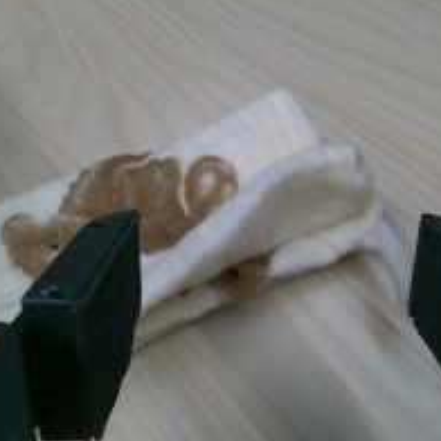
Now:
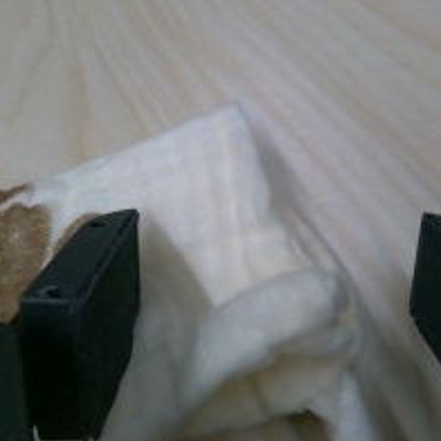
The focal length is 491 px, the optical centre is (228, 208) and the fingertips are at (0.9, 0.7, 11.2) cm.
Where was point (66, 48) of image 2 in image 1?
[97, 78]
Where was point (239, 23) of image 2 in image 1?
[216, 51]
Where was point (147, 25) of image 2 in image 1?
[152, 59]
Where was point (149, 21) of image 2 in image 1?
[153, 56]
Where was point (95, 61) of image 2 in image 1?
[120, 84]
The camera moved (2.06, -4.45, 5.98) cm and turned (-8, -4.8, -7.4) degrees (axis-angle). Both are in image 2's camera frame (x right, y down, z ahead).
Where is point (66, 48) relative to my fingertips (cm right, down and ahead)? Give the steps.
Match in image 1: (97, 78)
Lens distortion: small
Corrected for the turn = (97, 78) rotated by (8, 4.8, 7.4) degrees = (157, -9)
Disparity in x = 157 - 66 = 91 px
Pixels from centre = 157 - 228 = -71 px
Depth = (focal length * move right - pixels from centre * move ahead) / disparity = (491 * 2.06 - (-71) * 5.98) / 91 = (1011.46 - (-424.58)) / 91 = 1436.04 / 91 = 15.8 cm
Right of the camera = (x - centre x) * depth / focal length = (66 - 228) * 15.8 / 491 = -5.2 cm
Down from the camera = (y - centre y) * depth / focal length = (48 - 208) * 15.8 / 491 = -5.1 cm
Offset = (right, down, depth) - fingertips = (-5.2, -5.1, 15.8) - (0.9, 0.7, 11.2) = (-6.1, -5.8, 4.6) cm
If I closed now, would that point be between the fingertips? no
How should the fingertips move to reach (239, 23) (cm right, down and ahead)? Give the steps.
Match in image 1: (216, 51)
Lens distortion: small
Corrected for the turn = (216, 51) rotated by (8, 4.8, 7.4) degrees = (284, -27)
Disparity in y = -27 - 23 = -50 px
Pixels from centre = -27 - 208 = -235 px
Depth = (focal length * move down - pixels from centre * move ahead) / disparity = (491 * (-4.45) - (-235) * 5.98) / (-50) = (-2184.95 - (-1405.3)) / (-50) = -779.65 / (-50) = 15.6 cm
Right of the camera = (x - centre x) * depth / focal length = (239 - 228) * 15.6 / 491 = 0.3 cm
Down from the camera = (y - centre y) * depth / focal length = (23 - 208) * 15.6 / 491 = -5.9 cm
Offset = (right, down, depth) - fingertips = (0.3, -5.9, 15.6) - (0.9, 0.7, 11.2) = (-0.6, -6.6, 4.4) cm
If I closed now, would that point be between the fingertips? no
